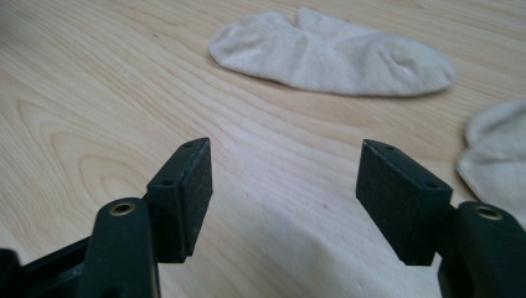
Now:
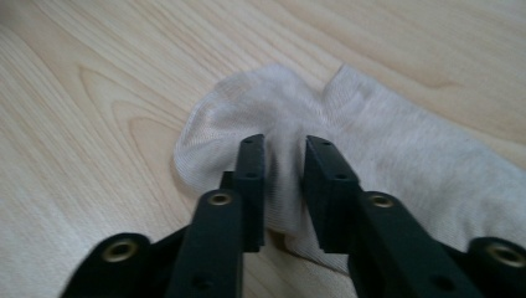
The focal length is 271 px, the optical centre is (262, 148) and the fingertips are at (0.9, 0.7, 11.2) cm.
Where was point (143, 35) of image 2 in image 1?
[72, 74]
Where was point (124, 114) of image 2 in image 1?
[49, 131]
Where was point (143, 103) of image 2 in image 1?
[65, 122]
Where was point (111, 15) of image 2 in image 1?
[49, 62]
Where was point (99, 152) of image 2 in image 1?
[25, 158]
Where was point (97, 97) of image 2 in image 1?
[29, 120]
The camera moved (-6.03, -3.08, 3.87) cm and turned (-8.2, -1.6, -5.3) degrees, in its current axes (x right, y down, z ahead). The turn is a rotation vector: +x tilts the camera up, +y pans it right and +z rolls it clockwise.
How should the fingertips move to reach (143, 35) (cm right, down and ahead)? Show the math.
Match in image 1: (72, 74)
Lens distortion: small
Corrected for the turn = (72, 74) rotated by (8.2, 1.6, 5.3) degrees = (83, 14)
Disparity in x = 83 - 143 = -60 px
Pixels from centre = 83 - 262 = -179 px
Depth = (focal length * move right - pixels from centre * move ahead) / disparity = (271 * (-6.03) - (-179) * 3.87) / (-60) = (-1634.13 - (-692.73)) / (-60) = -941.4 / (-60) = 15.7 cm
Right of the camera = (x - centre x) * depth / focal length = (143 - 262) * 15.7 / 271 = -6.9 cm
Down from the camera = (y - centre y) * depth / focal length = (35 - 148) * 15.7 / 271 = -6.5 cm
Offset = (right, down, depth) - fingertips = (-6.9, -6.5, 15.7) - (0.9, 0.7, 11.2) = (-7.8, -7.2, 4.5) cm
Would closing now pinch that exact spot? no
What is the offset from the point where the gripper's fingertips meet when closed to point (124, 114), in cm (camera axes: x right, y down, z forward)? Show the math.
Match in image 1: (49, 131)
Lens distortion: small
Corrected for the turn = (49, 131) rotated by (8.2, 1.6, 5.3) degrees = (60, 73)
Disparity in x = 60 - 124 = -64 px
Pixels from centre = 60 - 262 = -202 px
Depth = (focal length * move right - pixels from centre * move ahead) / disparity = (271 * (-6.03) - (-202) * 3.87) / (-64) = (-1634.13 - (-781.74)) / (-64) = -852.39 / (-64) = 13.3 cm
Right of the camera = (x - centre x) * depth / focal length = (124 - 262) * 13.3 / 271 = -6.8 cm
Down from the camera = (y - centre y) * depth / focal length = (114 - 148) * 13.3 / 271 = -1.7 cm
Offset = (right, down, depth) - fingertips = (-6.8, -1.7, 13.3) - (0.9, 0.7, 11.2) = (-7.7, -2.4, 2.1) cm
Would closing now pinch that exact spot? no
